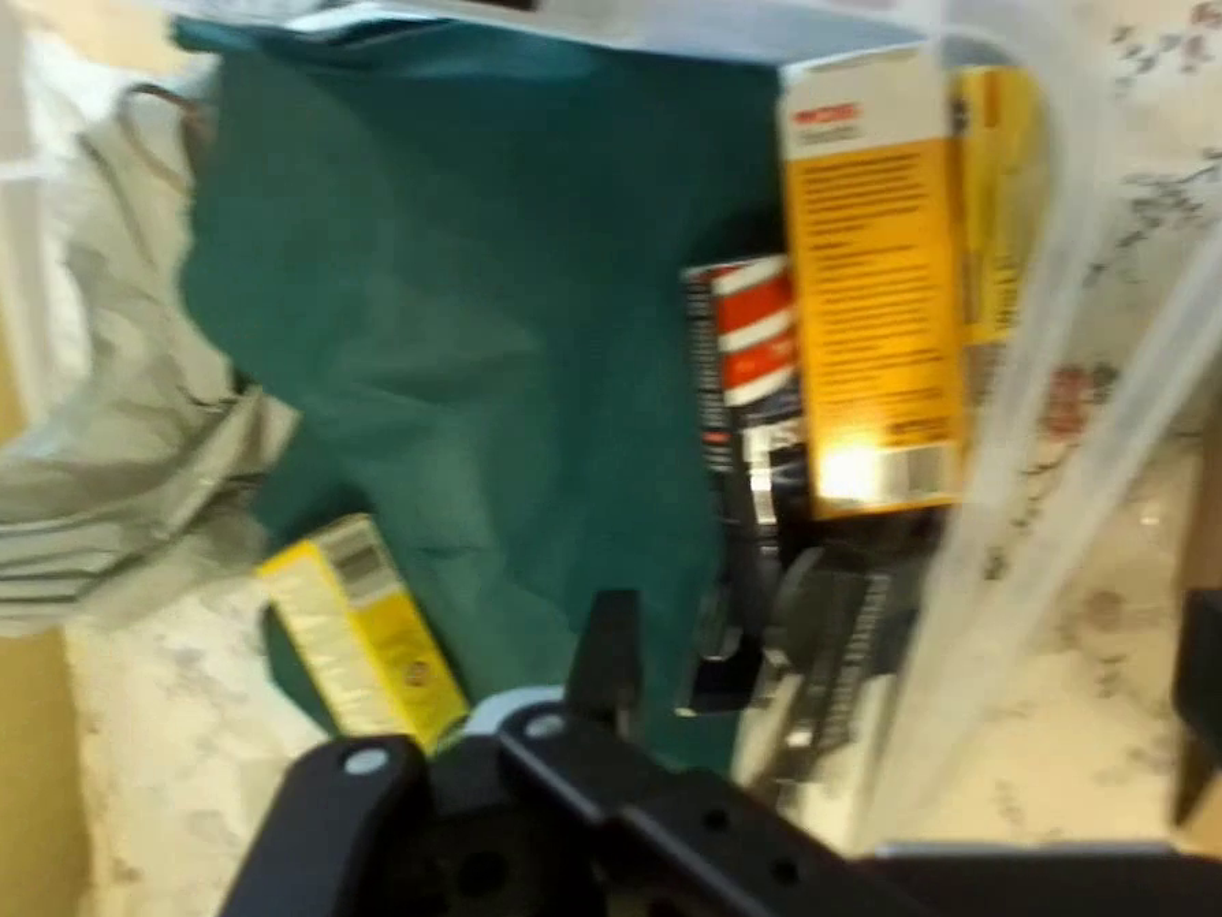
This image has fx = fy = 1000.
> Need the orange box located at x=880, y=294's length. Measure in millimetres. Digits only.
136
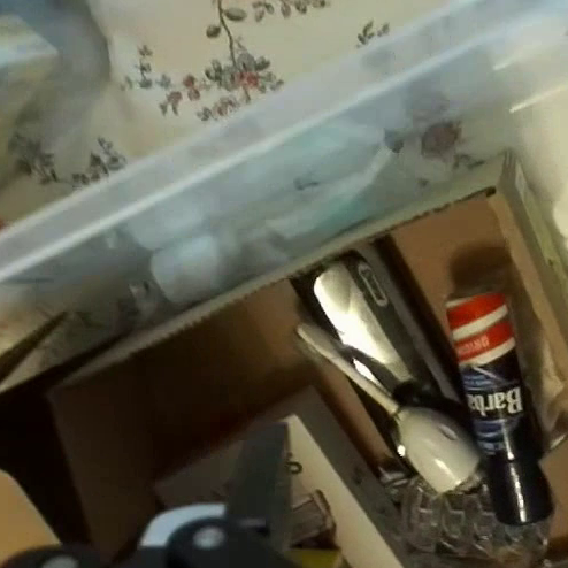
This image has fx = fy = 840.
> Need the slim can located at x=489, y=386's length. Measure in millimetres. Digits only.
126
